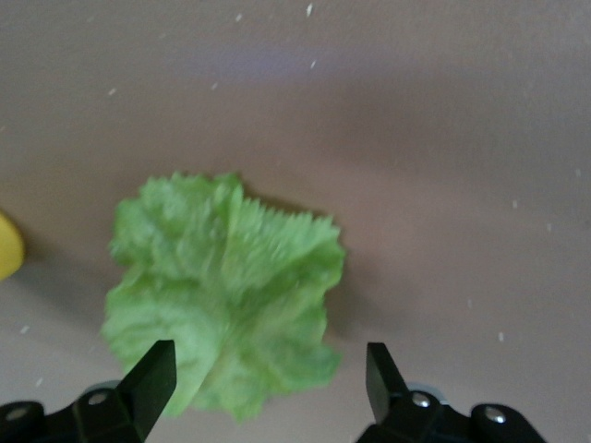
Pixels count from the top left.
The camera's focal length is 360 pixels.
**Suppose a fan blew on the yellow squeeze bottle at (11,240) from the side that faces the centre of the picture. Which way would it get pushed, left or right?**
Left

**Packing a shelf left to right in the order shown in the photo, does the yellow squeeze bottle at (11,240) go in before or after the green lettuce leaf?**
Before

